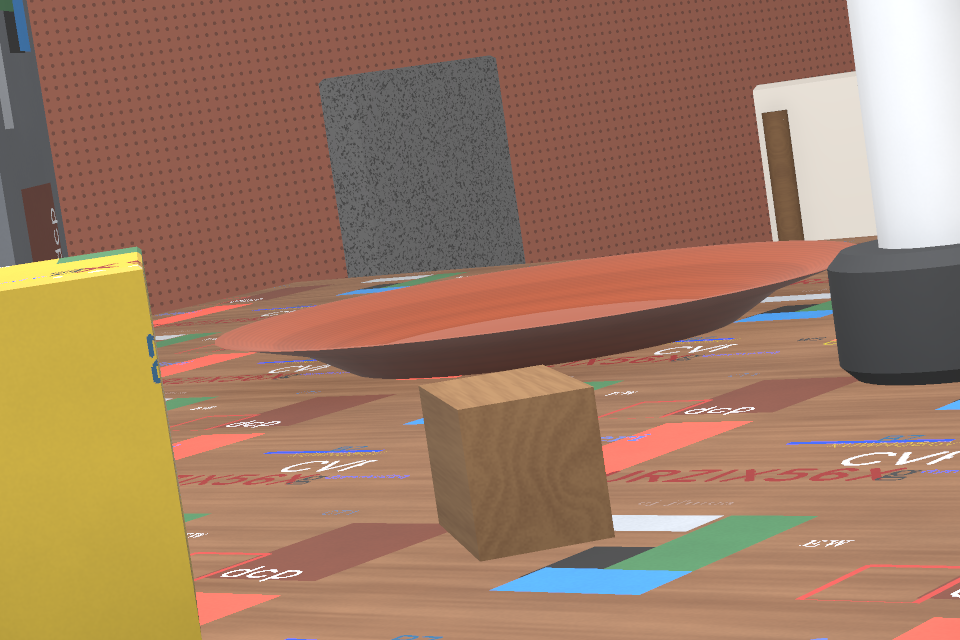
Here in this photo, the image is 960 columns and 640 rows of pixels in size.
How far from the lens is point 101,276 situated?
448 millimetres

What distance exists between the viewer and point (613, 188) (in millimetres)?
5001

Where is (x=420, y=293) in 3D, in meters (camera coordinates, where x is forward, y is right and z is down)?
(0.962, -0.023, -0.010)

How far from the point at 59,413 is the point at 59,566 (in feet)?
0.093

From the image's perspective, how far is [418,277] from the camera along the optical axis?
4.066 feet

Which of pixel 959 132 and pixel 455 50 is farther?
pixel 455 50

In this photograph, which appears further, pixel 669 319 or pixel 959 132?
pixel 669 319

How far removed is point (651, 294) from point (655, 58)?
418.0 centimetres

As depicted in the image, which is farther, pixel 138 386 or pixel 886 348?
pixel 886 348

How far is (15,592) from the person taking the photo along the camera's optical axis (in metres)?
0.451

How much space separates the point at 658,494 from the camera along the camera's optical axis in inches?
21.36

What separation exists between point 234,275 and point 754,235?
124.8 centimetres

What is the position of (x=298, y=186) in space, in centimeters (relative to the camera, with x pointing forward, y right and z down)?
(459.2, -33.9, -25.0)

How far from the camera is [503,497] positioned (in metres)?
0.497

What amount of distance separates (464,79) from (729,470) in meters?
2.011

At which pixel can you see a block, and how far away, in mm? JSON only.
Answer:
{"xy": [517, 461], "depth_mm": 497}

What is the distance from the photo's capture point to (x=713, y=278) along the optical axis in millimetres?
915

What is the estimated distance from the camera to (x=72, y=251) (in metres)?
4.337
